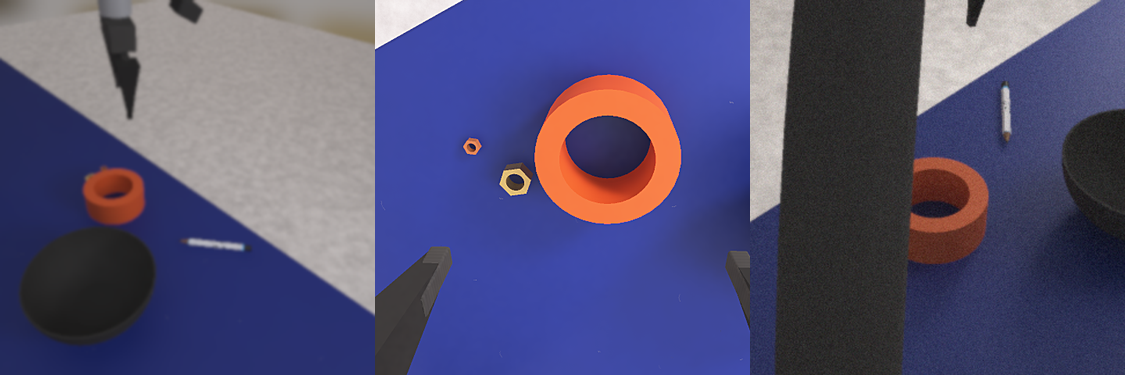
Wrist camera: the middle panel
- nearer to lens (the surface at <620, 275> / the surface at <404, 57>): The surface at <404, 57>.
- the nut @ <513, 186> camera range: 39 cm.
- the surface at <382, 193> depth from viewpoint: 42 cm.
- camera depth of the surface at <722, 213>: 39 cm.
